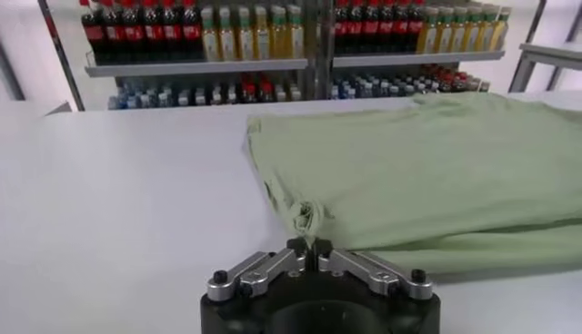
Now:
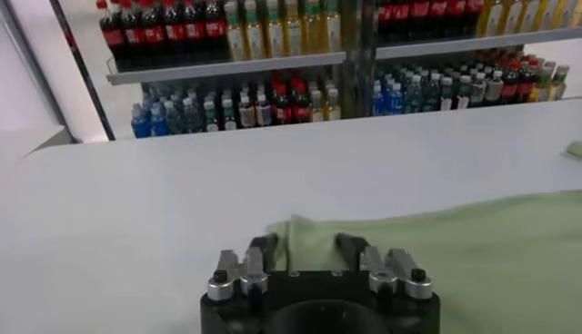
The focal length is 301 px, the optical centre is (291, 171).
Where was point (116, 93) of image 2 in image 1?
[93, 86]
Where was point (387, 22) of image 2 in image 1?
[343, 36]
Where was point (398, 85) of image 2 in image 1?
[353, 91]
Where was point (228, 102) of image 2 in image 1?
[201, 98]
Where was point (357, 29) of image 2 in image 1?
[318, 41]
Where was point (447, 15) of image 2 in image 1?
[393, 34]
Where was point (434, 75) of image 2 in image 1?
[383, 84]
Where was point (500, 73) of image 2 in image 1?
[437, 84]
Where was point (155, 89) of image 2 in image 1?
[129, 85]
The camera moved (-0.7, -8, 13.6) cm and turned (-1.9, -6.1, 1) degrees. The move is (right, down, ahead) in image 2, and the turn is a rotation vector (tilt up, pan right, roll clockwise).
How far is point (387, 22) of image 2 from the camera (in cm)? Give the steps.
Same point in image 1: (343, 36)
Lens distortion: small
With the camera's turn undone = (343, 36) rotated by (1.9, 6.1, -1) degrees = (375, 19)
Parallax in x = 375 − 387 = -12 px
Pixels from centre = 375 − 291 = 84 px
Depth = (focal length × move right − pixels from centre × move ahead) / parallax = (301 × (-0.7) − 84 × 13.6) / (-12) = (-210.7 − 1142.4) / (-12) = -1353.1 / (-12) = 112.8 cm
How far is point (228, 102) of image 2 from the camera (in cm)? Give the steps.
Same point in image 1: (201, 98)
Lens distortion: small
With the camera's turn undone = (201, 98) rotated by (1.9, 6.1, -1) degrees = (233, 91)
Parallax in y = 91 − 102 = -11 px
Pixels from centre = 91 − 171 = -80 px
Depth = (focal length × move down − pixels from centre × move ahead) / parallax = (301 × (-8) − (-80) × 13.6) / (-11) = (-2408 − (-1088)) / (-11) = -1320 / (-11) = 120.0 cm
